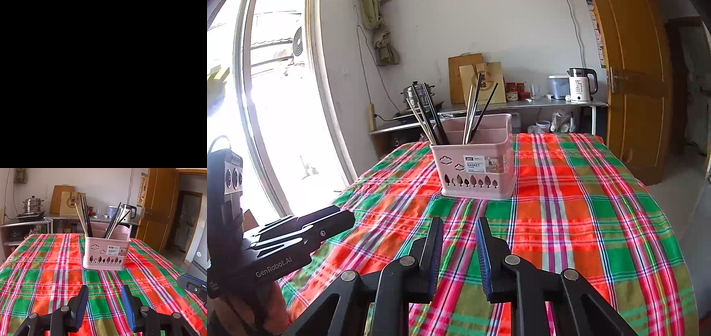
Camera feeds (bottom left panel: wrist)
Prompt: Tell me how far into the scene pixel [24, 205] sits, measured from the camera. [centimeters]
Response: Approximately 103.1 cm.

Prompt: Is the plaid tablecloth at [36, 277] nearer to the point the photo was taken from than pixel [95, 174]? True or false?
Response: True.

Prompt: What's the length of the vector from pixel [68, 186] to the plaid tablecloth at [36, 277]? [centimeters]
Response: About 151.5 cm apart.

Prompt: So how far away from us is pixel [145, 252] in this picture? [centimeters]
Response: 56.0 cm.

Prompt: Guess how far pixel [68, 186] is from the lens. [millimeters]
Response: Estimated at 1333 mm.

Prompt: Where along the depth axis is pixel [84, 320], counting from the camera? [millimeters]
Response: Somewhere near 187 mm.

